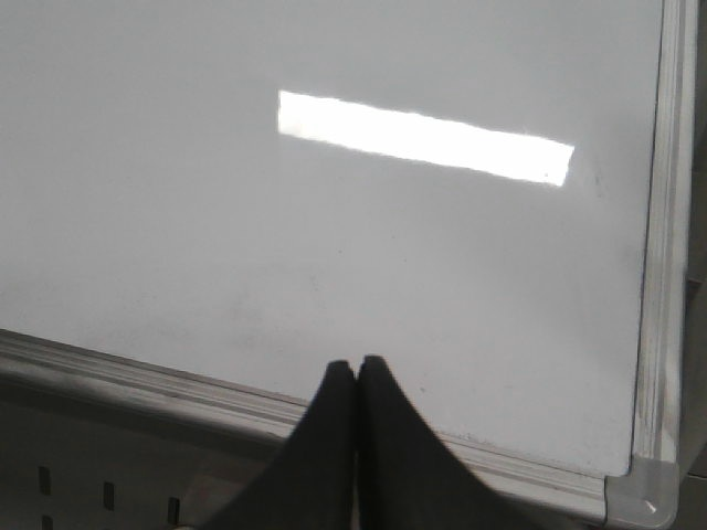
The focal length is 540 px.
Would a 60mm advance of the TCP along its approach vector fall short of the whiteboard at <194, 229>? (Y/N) Y.
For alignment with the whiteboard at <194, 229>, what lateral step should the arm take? I'd say 7.7cm left.
